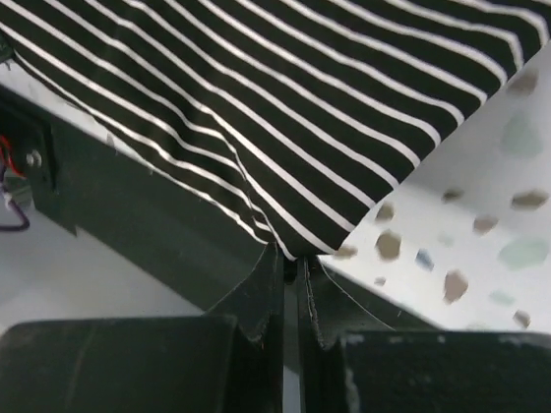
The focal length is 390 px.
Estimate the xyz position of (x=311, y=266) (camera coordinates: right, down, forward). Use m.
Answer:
(0.011, 0.018, 0.115)

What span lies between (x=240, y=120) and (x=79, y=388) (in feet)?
0.392

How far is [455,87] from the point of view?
0.123 m

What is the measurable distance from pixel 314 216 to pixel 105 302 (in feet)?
1.249

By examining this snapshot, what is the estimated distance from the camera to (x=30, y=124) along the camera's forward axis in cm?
34.8

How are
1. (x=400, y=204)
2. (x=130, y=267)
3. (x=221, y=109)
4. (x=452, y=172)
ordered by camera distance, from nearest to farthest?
(x=221, y=109) < (x=452, y=172) < (x=400, y=204) < (x=130, y=267)

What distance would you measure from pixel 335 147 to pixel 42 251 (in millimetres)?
457

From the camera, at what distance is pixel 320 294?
92 millimetres

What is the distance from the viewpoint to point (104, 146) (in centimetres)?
31.5

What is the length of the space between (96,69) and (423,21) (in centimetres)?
12.3

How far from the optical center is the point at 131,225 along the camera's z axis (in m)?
0.341

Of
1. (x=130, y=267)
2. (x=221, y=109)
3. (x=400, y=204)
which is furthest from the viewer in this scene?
(x=130, y=267)

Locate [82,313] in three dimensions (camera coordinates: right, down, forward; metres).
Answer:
(-0.239, 0.132, 0.487)

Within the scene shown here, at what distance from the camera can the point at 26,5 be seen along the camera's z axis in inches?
6.07

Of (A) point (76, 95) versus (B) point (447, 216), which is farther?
(B) point (447, 216)

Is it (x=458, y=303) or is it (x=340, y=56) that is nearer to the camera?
(x=340, y=56)

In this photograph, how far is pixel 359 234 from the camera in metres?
0.222

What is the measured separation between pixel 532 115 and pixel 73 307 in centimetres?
52.4

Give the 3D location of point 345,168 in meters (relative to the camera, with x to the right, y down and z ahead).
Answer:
(0.023, -0.013, 0.128)

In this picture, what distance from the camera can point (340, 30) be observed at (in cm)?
13.4

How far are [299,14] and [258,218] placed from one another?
0.075 meters

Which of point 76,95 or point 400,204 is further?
point 400,204

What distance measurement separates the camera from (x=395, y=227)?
0.680ft
